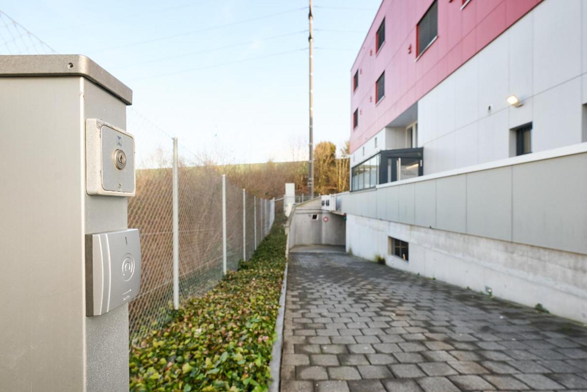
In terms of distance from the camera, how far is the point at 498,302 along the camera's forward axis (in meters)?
5.67

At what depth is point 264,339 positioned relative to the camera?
359cm

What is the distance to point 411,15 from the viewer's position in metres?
14.6

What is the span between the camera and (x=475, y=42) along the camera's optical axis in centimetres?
952

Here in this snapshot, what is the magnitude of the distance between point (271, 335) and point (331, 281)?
16.1 feet

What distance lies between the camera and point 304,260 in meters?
15.2

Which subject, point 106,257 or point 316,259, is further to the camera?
point 316,259

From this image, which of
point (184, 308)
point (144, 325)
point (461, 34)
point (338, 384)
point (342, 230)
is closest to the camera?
point (338, 384)

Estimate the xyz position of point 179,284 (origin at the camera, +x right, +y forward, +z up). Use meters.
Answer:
(-1.47, 4.57, -1.16)

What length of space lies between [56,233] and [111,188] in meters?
0.21

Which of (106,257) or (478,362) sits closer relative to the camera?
(106,257)

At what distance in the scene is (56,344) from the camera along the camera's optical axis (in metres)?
1.13

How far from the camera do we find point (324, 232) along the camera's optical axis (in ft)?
112

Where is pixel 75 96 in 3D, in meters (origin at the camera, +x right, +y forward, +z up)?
(-0.70, 1.16, 0.32)

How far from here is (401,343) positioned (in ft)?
12.3

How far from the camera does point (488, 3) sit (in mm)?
8883

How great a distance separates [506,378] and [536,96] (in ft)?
21.7

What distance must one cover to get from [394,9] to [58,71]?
62.5ft

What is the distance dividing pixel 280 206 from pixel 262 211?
1727 cm

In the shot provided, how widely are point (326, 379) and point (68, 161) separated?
2.67 m

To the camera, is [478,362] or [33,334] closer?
[33,334]

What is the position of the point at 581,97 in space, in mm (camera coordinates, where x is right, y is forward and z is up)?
(5310, 5894, 1800)

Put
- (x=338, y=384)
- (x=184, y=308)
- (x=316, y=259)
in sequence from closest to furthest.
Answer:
(x=338, y=384)
(x=184, y=308)
(x=316, y=259)
